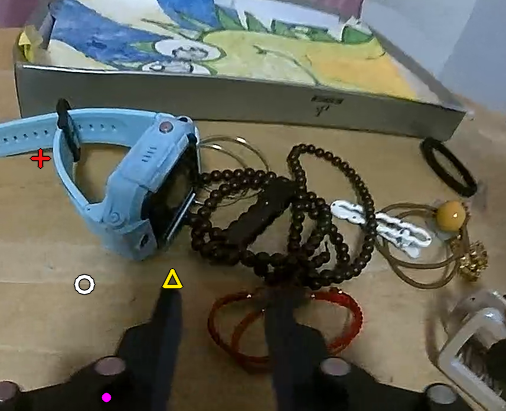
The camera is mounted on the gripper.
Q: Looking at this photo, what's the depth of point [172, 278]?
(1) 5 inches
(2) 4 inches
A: 1
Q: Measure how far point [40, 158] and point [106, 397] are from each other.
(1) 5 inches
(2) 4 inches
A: 1
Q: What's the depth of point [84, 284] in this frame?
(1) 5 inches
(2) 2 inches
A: 1
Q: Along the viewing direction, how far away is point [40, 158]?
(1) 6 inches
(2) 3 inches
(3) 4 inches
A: 1
